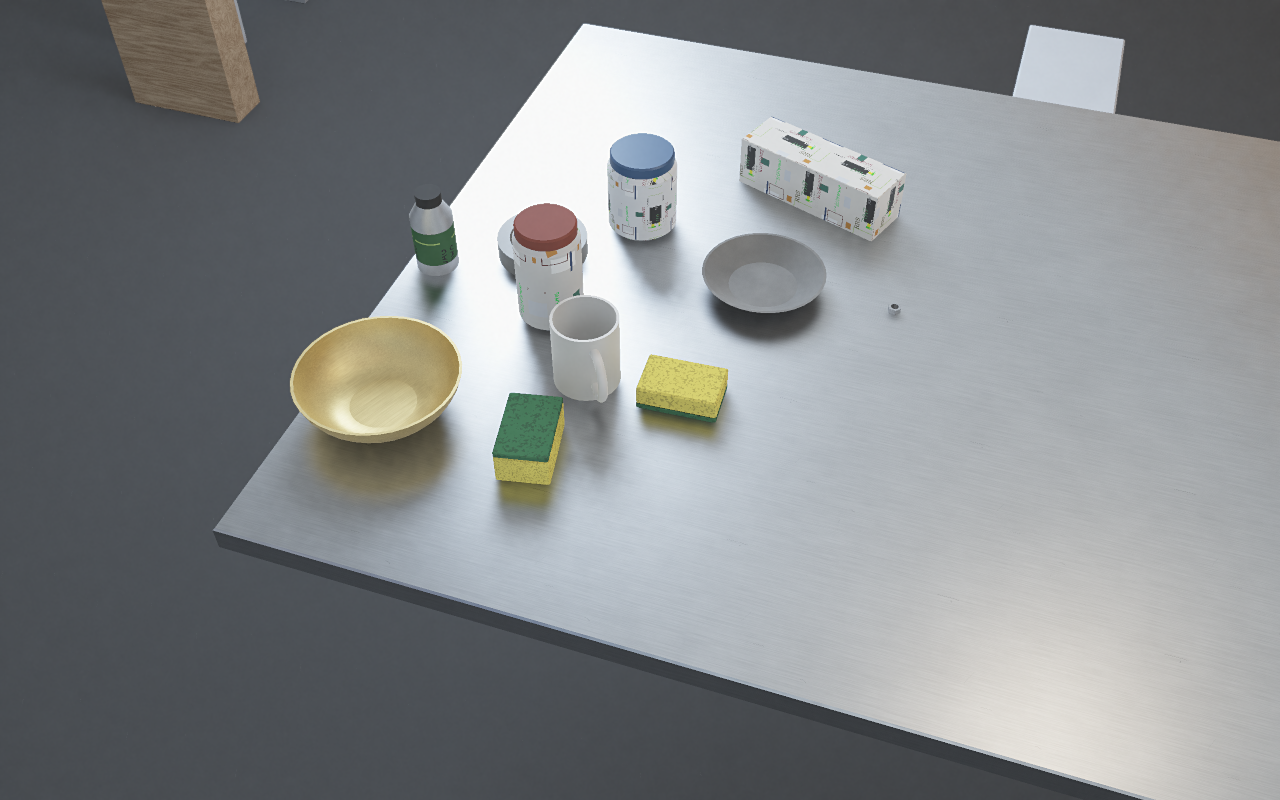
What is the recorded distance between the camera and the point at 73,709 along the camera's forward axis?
2.062 metres

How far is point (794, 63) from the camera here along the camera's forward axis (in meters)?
1.776

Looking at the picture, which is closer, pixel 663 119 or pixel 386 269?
pixel 663 119

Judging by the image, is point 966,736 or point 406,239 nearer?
point 966,736

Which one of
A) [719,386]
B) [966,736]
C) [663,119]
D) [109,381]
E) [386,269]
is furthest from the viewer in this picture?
[386,269]

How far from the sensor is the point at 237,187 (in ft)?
10.058

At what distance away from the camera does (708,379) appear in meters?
1.293

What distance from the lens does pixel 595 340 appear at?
4.112 ft

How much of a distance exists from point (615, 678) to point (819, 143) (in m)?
1.000

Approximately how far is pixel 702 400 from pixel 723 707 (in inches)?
36.88

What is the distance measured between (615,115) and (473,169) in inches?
58.61

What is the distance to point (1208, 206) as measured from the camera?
1539 millimetres

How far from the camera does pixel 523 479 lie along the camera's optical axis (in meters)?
1.228

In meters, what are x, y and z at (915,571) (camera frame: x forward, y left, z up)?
(1.156, -0.255, -0.158)

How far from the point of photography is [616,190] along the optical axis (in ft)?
4.769

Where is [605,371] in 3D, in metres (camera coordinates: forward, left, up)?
(1.249, 0.034, 0.028)

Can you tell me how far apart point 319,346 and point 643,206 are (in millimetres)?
406
